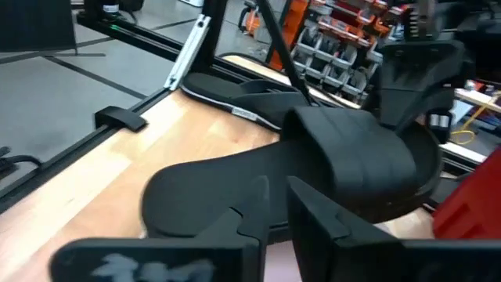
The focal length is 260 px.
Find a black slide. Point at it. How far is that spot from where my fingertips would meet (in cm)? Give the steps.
Where the fingertips would meet: pixel (276, 187), depth: about 10.9 cm
Black slide: pixel (373, 168), depth: about 17.0 cm
Forward = object depth - fingertip depth = 17.0 - 10.9 = 6.1 cm
Right of the fingertips: about 7.0 cm
Down from the fingertips: about -0.2 cm
Total distance = sqrt(forward^2 + right^2 + down^2) = sqrt(6.1^2 + 7.0^2 + (-0.2)^2) = 9.3 cm
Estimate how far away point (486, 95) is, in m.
1.989
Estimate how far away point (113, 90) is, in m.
1.831
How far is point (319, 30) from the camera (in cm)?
193.1
